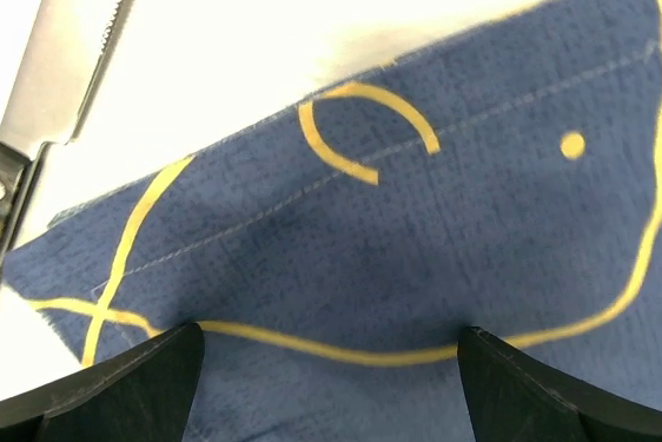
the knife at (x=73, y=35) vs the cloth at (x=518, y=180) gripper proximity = cloth
